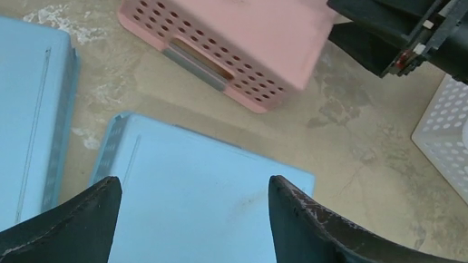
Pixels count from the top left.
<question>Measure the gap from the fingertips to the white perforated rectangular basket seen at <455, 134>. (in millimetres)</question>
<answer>435 millimetres</answer>
